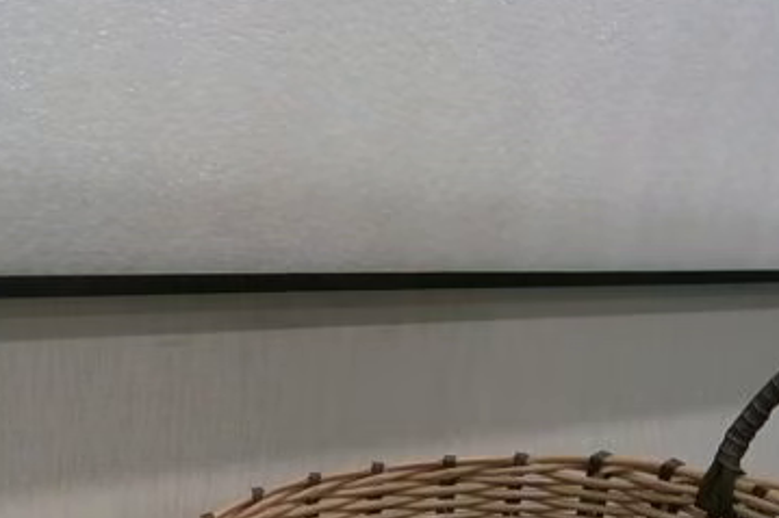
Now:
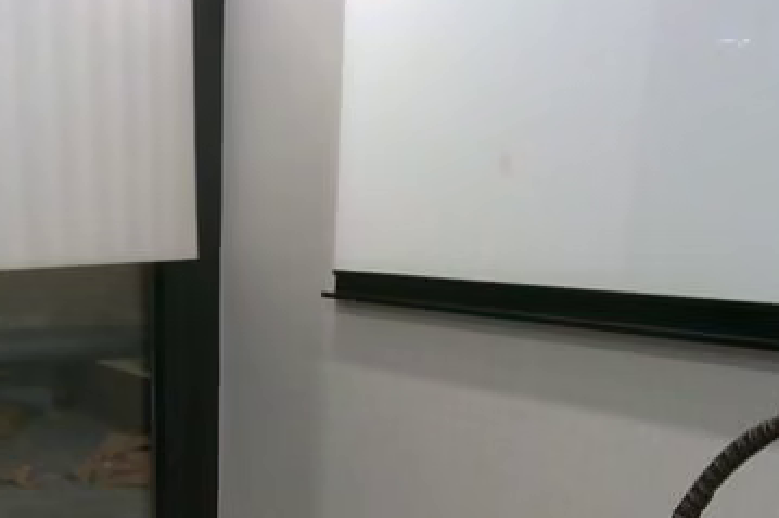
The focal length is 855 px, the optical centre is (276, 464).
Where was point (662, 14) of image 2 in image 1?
out of view
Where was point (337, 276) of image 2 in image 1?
hidden
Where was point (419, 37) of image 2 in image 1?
out of view
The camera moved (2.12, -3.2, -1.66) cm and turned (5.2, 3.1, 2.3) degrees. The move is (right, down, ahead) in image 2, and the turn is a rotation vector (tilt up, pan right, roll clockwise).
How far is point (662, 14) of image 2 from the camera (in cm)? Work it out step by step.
Match in image 1: out of view, so can't triangulate
Depth by eye ≈ 114.4 cm
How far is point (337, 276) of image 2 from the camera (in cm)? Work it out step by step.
Match in image 1: hidden, so can't triangulate
Depth by eye ≈ 169.8 cm
